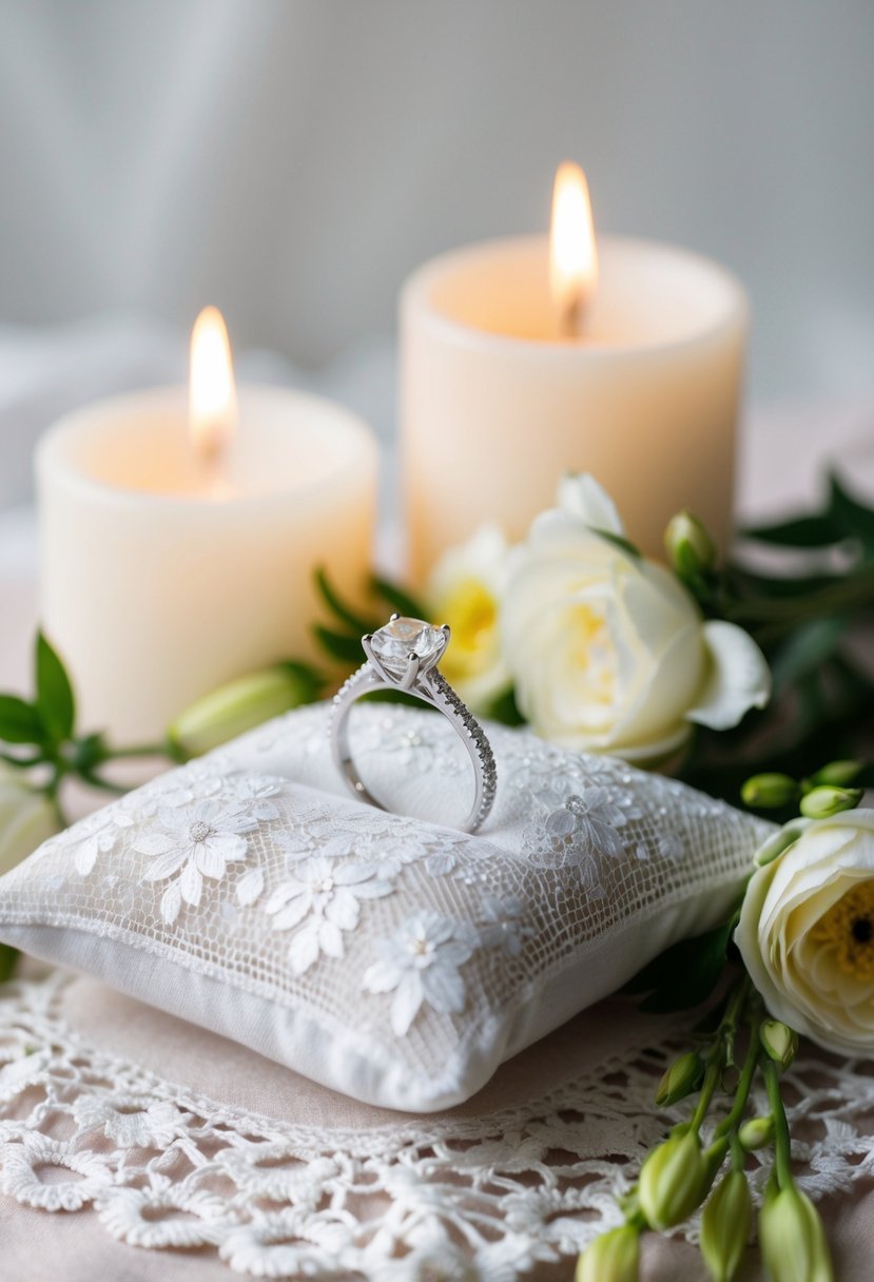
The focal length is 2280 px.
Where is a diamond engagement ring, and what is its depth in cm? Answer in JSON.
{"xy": [421, 681], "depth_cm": 30.8}
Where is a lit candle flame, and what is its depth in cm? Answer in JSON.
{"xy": [571, 248], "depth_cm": 41.7}
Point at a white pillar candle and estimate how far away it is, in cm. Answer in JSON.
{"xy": [194, 544], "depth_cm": 37.7}
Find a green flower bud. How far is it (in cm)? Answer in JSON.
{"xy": [241, 707], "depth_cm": 37.1}
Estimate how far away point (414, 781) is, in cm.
32.7
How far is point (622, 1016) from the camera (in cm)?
32.6
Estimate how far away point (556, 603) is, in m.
0.349
